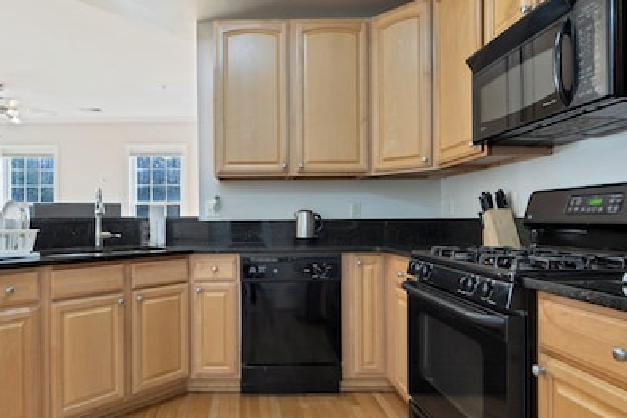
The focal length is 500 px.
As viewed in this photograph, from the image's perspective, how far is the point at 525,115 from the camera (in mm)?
2010

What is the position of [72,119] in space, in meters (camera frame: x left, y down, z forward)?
(3.74, -1.38, 7.40)

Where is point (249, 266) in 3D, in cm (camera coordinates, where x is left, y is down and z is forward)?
(39, 34, 292)

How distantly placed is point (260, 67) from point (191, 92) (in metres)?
3.49

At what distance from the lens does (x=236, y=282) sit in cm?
295

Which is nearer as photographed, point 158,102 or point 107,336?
point 107,336

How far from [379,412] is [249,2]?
2561mm

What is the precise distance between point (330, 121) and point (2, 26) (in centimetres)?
292

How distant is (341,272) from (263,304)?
493 millimetres

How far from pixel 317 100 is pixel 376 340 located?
1507 millimetres

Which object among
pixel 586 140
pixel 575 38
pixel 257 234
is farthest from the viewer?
pixel 257 234

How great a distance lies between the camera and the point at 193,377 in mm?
2909

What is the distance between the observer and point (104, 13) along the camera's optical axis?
3.82m

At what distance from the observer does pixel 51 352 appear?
2.14 metres

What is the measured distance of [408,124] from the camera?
306 cm

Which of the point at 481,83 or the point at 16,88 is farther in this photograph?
the point at 16,88

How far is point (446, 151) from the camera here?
2821 mm

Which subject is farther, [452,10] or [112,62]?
[112,62]

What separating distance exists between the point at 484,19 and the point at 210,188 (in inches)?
75.9

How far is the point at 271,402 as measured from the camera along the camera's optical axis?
9.15 feet

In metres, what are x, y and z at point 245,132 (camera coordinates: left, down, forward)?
(0.44, -0.48, 3.17)

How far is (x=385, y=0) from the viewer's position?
3.39 meters

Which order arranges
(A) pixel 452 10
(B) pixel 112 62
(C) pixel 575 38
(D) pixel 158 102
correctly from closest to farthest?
(C) pixel 575 38 → (A) pixel 452 10 → (B) pixel 112 62 → (D) pixel 158 102
